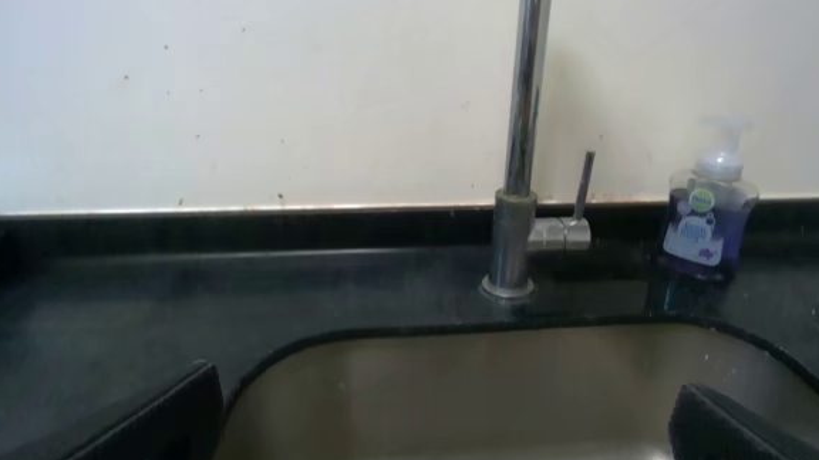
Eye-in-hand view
Would it be wrong to deny that the faucet located at 526,132 is to the right of the soap bottle located at 704,209, from the camera's perspective?
(A) no (B) yes
Answer: A
When the wrist drifts right in the image from above the faucet located at 526,132, is it going away from or toward the soap bottle located at 704,209?
(A) away from (B) toward
Answer: B
